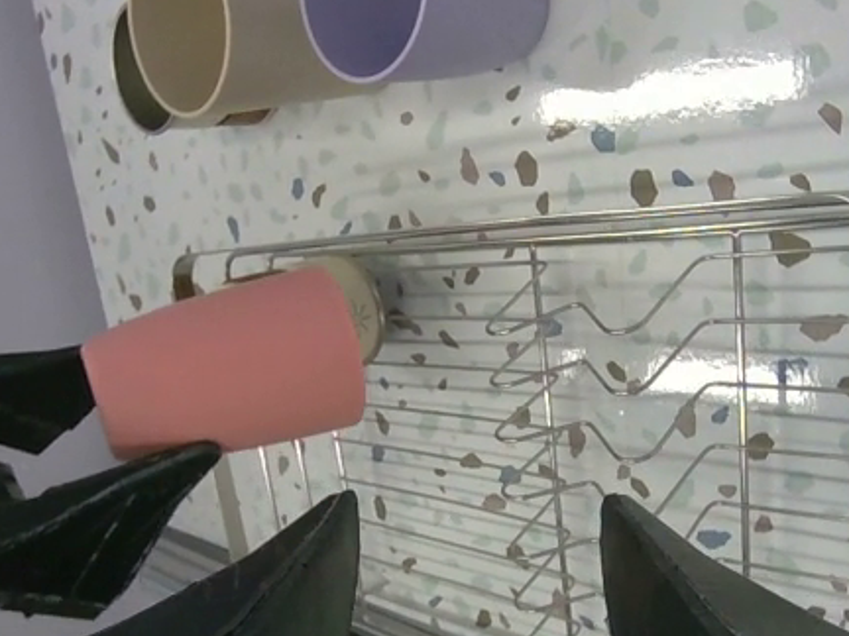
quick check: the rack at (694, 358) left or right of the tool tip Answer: right
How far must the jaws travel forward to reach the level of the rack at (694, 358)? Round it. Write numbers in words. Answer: nineteen centimetres
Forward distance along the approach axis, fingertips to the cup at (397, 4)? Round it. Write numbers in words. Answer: thirty-one centimetres
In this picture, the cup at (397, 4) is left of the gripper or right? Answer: left
